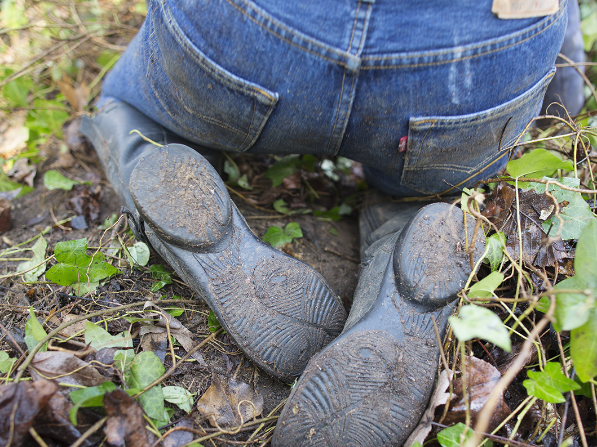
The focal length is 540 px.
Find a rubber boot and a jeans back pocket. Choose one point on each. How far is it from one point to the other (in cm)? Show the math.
Rubber boot: at (378, 353), depth ~ 49.2 cm
Jeans back pocket: at (467, 143), depth ~ 52.5 cm
Difference in the image plane ~ 22.1 cm
Depth difference = 52.5 - 49.2 = 3.3 cm
Total distance = sqrt(difference in the image plane**2 + depth difference**2) = sqrt(22.1**2 + 3.3**2) = 22.3 cm
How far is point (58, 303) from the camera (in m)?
0.584
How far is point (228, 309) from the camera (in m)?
0.546
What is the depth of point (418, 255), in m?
0.516
